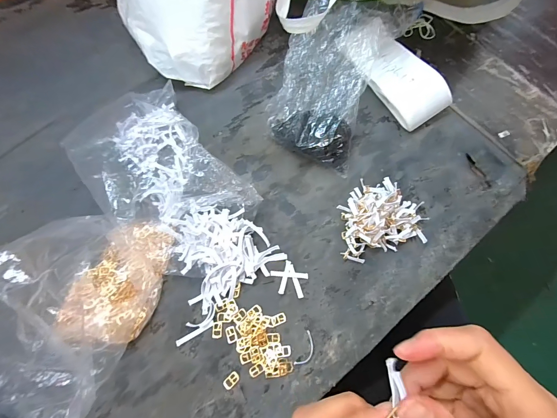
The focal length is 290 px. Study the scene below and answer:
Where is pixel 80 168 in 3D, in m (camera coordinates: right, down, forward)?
(-0.283, -0.060, 0.438)

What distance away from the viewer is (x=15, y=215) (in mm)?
460

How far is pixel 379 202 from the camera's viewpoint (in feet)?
1.281

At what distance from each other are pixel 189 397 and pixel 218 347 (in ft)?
0.198

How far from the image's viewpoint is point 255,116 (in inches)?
18.67

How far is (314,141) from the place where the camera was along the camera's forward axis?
1.349ft

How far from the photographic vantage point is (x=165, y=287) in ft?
1.344

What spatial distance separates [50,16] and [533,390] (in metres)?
0.829

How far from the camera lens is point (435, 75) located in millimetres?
409

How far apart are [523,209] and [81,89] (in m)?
1.448

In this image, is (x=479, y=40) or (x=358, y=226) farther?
(x=479, y=40)

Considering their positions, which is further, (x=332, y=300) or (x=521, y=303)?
(x=521, y=303)

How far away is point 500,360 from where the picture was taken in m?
0.147

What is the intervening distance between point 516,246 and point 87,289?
4.632 feet

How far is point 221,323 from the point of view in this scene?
1.275ft

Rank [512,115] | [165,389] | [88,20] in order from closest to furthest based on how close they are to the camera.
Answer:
[165,389], [512,115], [88,20]

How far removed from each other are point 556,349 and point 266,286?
1387 millimetres

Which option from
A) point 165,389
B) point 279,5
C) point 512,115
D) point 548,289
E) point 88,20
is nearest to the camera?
point 165,389

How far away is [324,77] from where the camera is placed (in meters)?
0.408

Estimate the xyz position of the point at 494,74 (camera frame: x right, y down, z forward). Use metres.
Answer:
(0.359, -0.223, 0.455)

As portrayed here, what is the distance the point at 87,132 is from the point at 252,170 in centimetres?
27.1

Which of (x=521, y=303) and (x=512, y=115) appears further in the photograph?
(x=521, y=303)

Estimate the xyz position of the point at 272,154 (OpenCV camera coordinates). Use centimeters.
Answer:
(-0.8, -8.6, 45.7)
